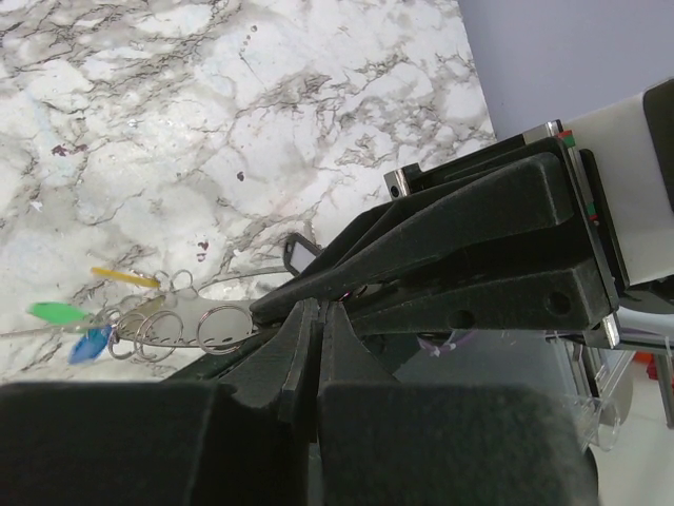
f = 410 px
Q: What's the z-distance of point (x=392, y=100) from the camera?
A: 21.3 inches from the camera.
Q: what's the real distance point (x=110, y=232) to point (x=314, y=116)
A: Around 9.7 inches.
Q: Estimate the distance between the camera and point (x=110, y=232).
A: About 13.5 inches from the camera.
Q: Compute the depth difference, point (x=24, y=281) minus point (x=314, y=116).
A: Approximately -6.2 inches.
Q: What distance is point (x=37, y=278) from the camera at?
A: I'd estimate 12.3 inches.
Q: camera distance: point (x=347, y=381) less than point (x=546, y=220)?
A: yes
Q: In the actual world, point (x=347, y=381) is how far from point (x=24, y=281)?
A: About 13.2 inches, straight-line.
